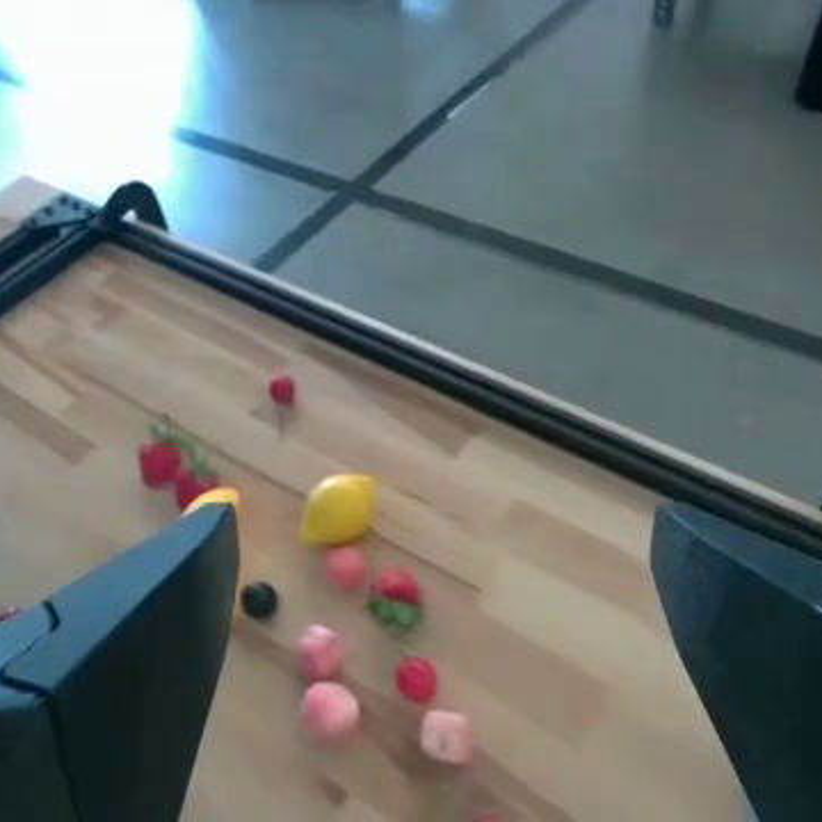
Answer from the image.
Operator: With x counting up from the image's left edge, would assigning the strawberry at pixel (158, 455)'s x to the lemon at pixel (341, 498) by mistake give an x that is too small or too large?
Robot: too small
Operator: Would nudging the camera leftward bring the strawberry at pixel (158, 455) closer to the middle of the view?
Robot: yes
